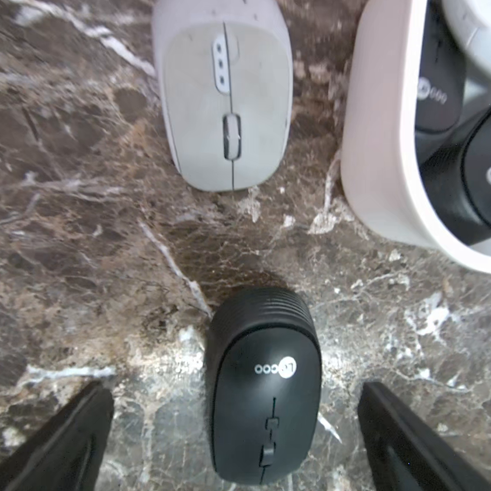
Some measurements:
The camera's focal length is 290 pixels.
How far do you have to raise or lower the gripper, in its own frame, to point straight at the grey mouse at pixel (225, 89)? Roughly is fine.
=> Shift 8 centimeters up.
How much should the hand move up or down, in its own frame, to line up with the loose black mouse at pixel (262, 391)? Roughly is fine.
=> You'd move 4 centimeters down.
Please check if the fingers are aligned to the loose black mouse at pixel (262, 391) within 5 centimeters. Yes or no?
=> yes
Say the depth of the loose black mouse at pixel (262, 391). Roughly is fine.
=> 14 centimeters from the camera.
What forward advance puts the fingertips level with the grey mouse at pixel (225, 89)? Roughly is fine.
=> I'd say 8 centimeters.
